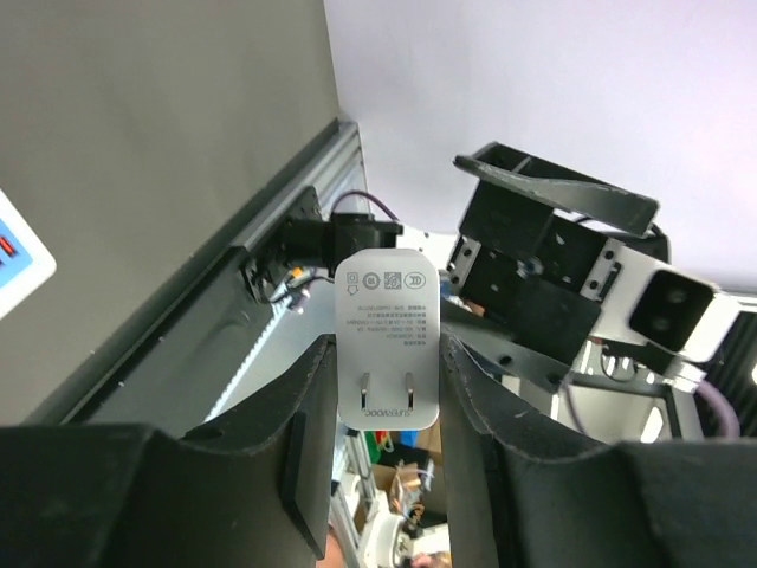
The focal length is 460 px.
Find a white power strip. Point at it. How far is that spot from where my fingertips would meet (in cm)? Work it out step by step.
Where the fingertips would meet: pixel (387, 344), depth ~ 14.9 cm
White power strip: pixel (387, 286), depth ~ 13.8 cm
Forward = object depth - fingertip depth = 13.8 - 14.9 = -1.1 cm
Right of the fingertips ~ 0.0 cm
Down from the fingertips ~ -1.9 cm
Total distance = sqrt(forward**2 + right**2 + down**2) = sqrt((-1.1)**2 + 0.0**2 + (-1.9)**2) = 2.2 cm
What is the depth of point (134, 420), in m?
0.393
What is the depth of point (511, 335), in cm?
27.7
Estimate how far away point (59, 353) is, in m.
0.326
